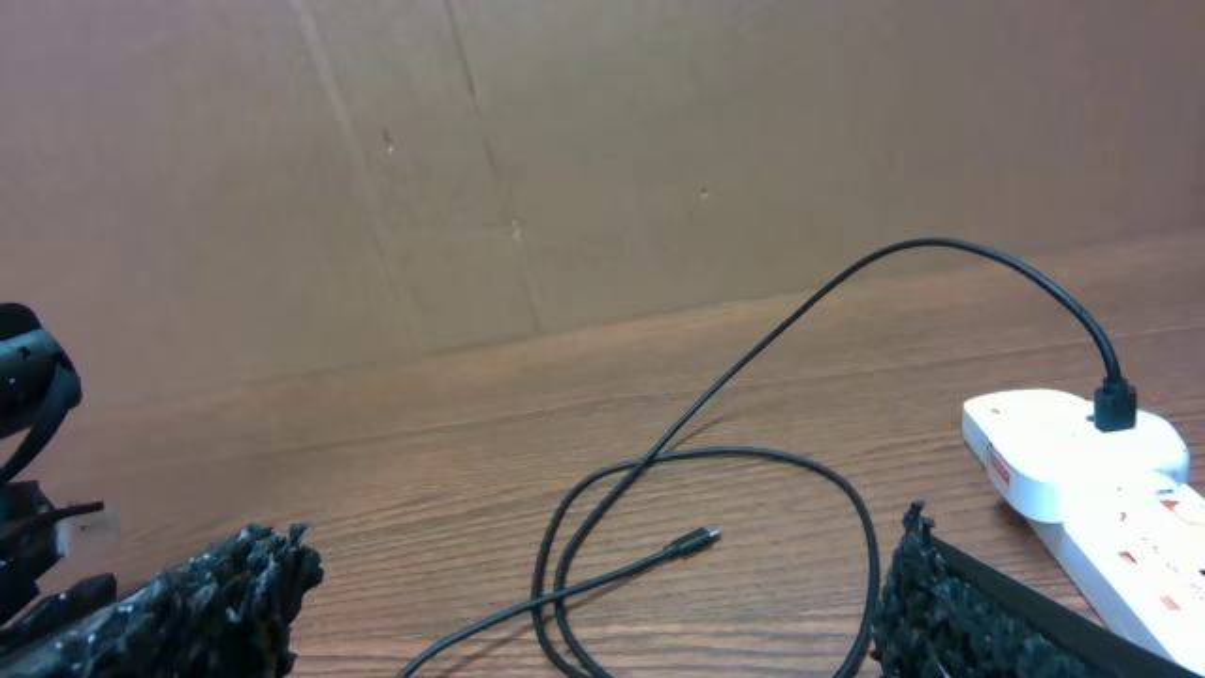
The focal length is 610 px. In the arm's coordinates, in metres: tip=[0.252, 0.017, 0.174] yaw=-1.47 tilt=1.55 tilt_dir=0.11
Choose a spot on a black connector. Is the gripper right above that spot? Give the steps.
Black connector: pixel (1115, 411)
Going straight down, the gripper lands: below the picture
Gap right in the picture: about 0.199 m
Gap up in the picture: about 0.152 m
Picture right, in the arm's axes = (cos(yaw), sin(yaw)) = (cos(-1.47), sin(-1.47)) = (0.101, -0.995)
Picture up, in the arm's axes = (-sin(yaw), cos(yaw)) = (0.995, 0.101)
Move = gap right * picture right + gap up * picture up = 0.199 * (0.101, -0.995) + 0.152 * (0.995, 0.101) = (0.171, -0.183) m
Target = tip + move = (0.252, 0.017) + (0.171, -0.183) = (0.423, -0.166) m
Distance to move = sqrt(0.171^2 + (-0.183)^2) = 0.250 m
Lined up (within 0.02 m)? 0.250 >= 0.02, so no
